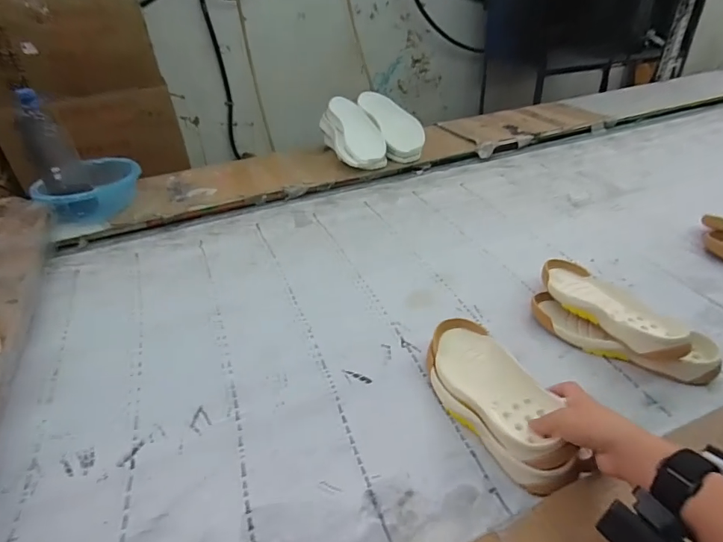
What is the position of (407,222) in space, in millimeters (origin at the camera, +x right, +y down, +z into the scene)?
(101, -107, 990)

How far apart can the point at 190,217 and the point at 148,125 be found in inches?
40.09

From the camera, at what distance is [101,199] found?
1005 millimetres

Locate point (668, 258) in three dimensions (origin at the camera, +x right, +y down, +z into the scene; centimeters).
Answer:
(56.0, -2.2, 82.4)

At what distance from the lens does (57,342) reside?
0.718 meters

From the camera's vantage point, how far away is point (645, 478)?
35.5cm

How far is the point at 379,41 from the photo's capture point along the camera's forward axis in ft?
8.088

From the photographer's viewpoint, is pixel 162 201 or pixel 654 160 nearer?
pixel 162 201

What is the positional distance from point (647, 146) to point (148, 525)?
1.472 meters

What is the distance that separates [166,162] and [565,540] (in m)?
1.949

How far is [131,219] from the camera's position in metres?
0.993

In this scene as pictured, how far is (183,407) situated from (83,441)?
122mm

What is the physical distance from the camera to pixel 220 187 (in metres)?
1.137

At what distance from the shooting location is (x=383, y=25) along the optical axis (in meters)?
2.422

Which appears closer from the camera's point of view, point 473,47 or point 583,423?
point 583,423

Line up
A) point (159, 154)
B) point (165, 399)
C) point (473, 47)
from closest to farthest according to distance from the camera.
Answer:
point (165, 399), point (159, 154), point (473, 47)

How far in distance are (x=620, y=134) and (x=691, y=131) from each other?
0.795 feet

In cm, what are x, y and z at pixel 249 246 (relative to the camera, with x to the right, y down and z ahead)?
(-22.7, -4.9, 92.1)

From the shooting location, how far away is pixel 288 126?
2.032 meters

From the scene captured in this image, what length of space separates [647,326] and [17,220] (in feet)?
3.962

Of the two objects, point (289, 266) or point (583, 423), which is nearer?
point (583, 423)

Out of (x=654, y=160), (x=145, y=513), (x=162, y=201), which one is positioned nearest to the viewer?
(x=145, y=513)

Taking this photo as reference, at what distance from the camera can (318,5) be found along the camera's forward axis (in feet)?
6.851
